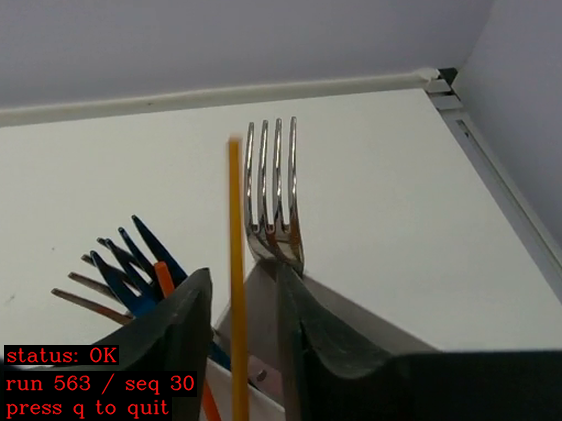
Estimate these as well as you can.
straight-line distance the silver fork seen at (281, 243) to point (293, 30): 33.3 cm
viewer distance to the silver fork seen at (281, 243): 16.8 cm
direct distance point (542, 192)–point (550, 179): 1.4 cm
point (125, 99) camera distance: 44.7 cm
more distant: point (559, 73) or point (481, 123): Point (481, 123)
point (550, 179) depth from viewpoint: 41.6 cm
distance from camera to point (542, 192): 42.3 cm
